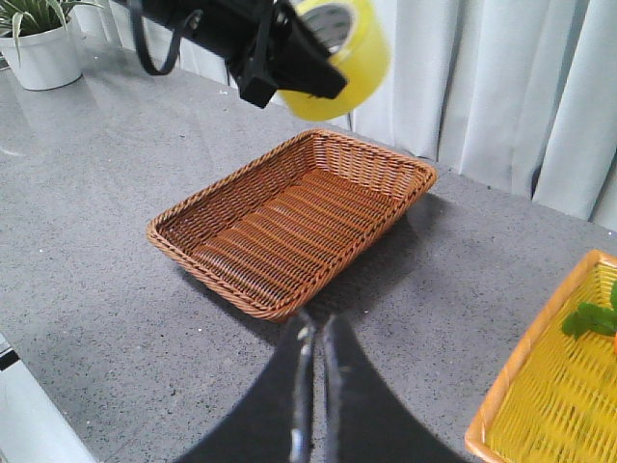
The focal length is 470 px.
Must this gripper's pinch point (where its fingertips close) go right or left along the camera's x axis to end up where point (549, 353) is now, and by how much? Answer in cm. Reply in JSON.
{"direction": "right", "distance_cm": 21.9}

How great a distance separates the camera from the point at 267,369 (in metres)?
0.087

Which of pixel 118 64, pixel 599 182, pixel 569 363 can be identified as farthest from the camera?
pixel 118 64

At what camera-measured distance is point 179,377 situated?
494 millimetres

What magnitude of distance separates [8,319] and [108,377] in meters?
0.173

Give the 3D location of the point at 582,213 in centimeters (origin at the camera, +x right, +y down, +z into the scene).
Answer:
(36.6, -1.1, 64.4)

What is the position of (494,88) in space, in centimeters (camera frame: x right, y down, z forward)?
(23.5, -17.2, 61.5)

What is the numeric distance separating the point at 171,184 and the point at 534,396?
1.961ft

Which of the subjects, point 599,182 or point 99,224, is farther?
point 99,224

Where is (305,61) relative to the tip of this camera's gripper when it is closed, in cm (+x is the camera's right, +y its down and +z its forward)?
(-0.6, -15.0, 23.2)

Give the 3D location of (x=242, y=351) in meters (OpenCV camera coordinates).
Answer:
(-0.076, 0.141, 0.514)

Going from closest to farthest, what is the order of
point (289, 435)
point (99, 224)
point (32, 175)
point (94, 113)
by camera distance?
point (289, 435) → point (99, 224) → point (32, 175) → point (94, 113)

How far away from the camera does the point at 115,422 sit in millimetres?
460

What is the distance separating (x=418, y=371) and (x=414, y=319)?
0.219ft

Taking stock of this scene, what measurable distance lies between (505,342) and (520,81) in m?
0.320

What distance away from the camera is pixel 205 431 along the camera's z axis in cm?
44.7

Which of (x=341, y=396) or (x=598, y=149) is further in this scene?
(x=598, y=149)

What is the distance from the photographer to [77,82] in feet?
3.770

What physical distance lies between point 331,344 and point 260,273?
1.624 ft

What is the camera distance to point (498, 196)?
0.697 metres

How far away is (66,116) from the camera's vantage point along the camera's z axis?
1008 mm

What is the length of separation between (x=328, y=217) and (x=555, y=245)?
0.975 feet

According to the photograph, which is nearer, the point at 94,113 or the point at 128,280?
the point at 128,280

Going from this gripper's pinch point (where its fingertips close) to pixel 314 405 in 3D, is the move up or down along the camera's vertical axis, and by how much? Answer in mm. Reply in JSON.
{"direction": "down", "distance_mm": 147}

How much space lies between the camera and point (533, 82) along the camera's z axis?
58.5cm

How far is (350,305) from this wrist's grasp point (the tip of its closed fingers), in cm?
44.4

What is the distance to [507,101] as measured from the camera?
614 millimetres
